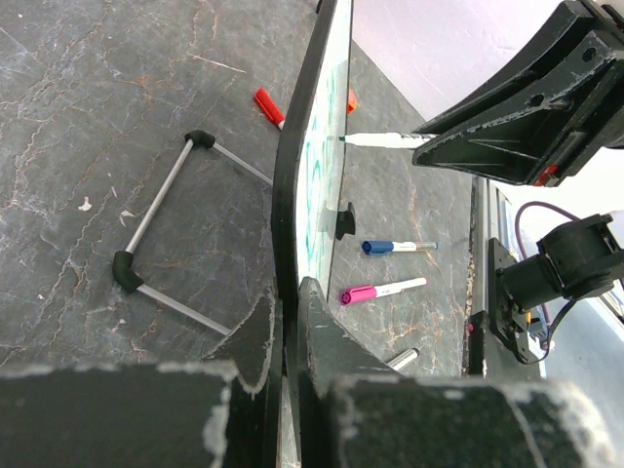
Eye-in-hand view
distance camera to point (255,160): 381 mm
point (461,88) depth (from camera): 741 mm
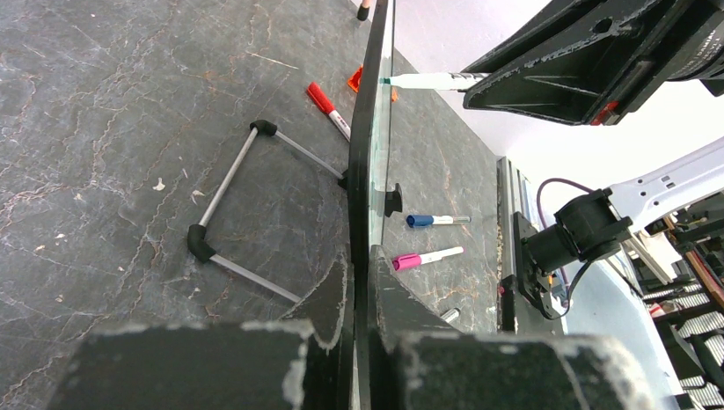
distance camera to point (173,170): 267 mm
point (46,73) depth (from camera): 244 mm
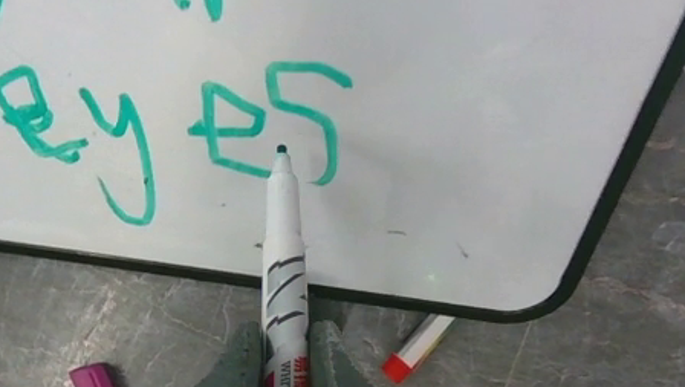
distance camera to point (64,329): 240 mm
point (291,101) depth (from camera): 186 mm
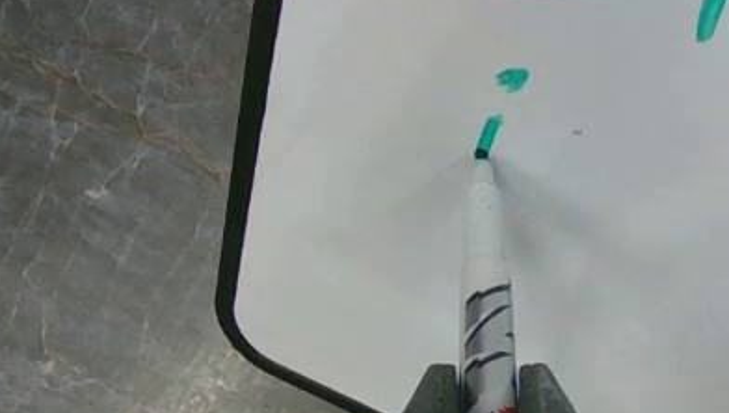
distance camera to point (62,8): 309 mm
point (428,304) depth (from camera): 208 mm
